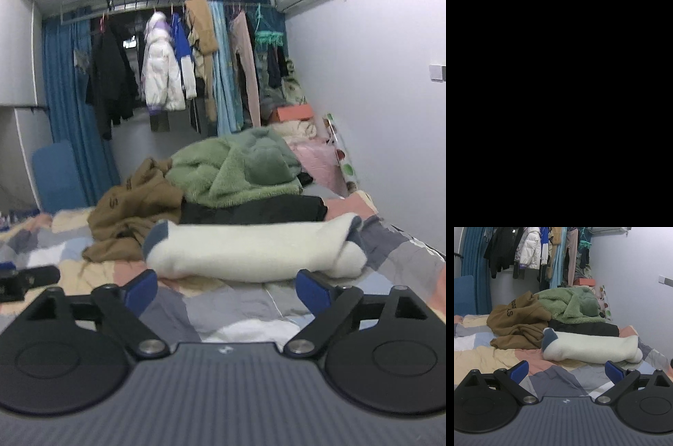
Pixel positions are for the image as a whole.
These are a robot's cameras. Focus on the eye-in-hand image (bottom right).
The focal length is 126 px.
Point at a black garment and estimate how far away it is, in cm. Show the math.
Position in the image: (584, 328)
Edge pixels: (548, 325), (619, 329)
Size in the image = sqrt((619 - 548)^2 + (329 - 325)^2) = 71 px
Physical size: about 44.8 cm
Distance from the camera = focal length * physical size / size in the image = 126 * 44.8 / 71 = 79.5 cm
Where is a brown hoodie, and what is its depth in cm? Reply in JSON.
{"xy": [517, 326], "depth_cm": 67.6}
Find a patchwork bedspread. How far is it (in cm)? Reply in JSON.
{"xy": [474, 355], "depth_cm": 49.6}
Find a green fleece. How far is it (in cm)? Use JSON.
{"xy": [570, 306], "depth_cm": 85.8}
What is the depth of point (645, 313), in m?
1.68
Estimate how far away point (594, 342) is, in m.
0.61
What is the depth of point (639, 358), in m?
0.58
